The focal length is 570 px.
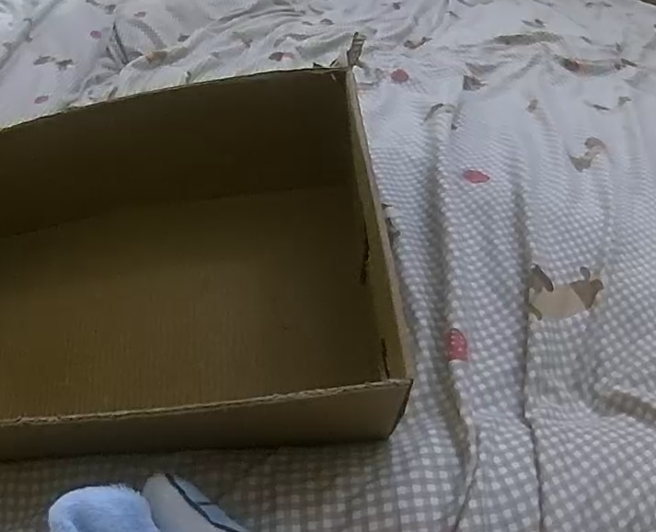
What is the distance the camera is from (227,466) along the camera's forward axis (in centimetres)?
26.5

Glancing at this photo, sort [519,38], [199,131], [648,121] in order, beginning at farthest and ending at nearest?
[519,38] > [648,121] > [199,131]

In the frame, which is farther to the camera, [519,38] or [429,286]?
[519,38]

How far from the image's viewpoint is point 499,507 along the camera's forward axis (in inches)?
8.99

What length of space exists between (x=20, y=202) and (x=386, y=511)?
0.309m

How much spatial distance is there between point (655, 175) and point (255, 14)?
870mm

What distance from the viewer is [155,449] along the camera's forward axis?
26.3cm

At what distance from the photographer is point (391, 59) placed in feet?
2.638

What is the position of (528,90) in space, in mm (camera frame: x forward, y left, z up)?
(683, -258, 239)

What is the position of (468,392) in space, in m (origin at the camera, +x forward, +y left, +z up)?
(0.286, -0.075, -0.064)

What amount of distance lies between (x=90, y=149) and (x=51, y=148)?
25 mm

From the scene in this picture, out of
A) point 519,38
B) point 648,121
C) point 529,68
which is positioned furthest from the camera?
point 519,38

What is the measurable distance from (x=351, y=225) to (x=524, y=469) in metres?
0.190

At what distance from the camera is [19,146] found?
1.016 feet

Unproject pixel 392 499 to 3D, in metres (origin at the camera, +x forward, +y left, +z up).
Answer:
(0.240, -0.031, -0.104)

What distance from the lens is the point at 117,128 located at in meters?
0.317

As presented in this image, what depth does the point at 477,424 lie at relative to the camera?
27.0cm

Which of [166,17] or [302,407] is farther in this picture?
[166,17]

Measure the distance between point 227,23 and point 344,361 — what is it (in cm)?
92.6

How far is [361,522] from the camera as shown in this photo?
0.234m

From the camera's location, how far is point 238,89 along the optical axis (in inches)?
12.12

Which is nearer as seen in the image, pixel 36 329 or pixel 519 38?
pixel 36 329

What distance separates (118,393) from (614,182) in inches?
17.11
